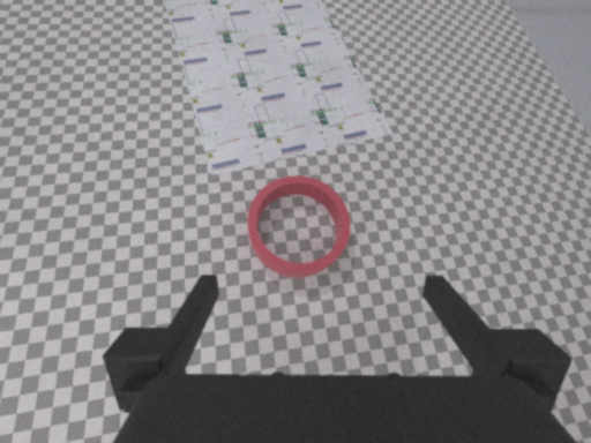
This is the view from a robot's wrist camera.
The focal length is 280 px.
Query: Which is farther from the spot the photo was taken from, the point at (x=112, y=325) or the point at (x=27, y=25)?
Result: The point at (x=27, y=25).
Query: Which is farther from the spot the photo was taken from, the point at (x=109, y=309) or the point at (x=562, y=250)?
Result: The point at (x=562, y=250).
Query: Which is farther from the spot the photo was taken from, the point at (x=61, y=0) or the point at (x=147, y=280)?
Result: The point at (x=61, y=0).
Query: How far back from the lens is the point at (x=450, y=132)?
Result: Approximately 33.8cm.
